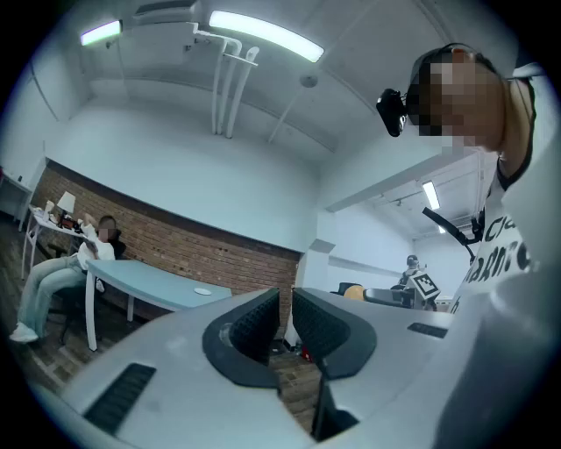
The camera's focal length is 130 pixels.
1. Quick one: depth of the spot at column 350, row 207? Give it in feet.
8.2 ft
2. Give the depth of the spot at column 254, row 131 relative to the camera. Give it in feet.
6.2 ft
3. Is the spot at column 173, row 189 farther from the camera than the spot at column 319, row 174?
no
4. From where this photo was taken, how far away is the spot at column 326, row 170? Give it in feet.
7.1 ft
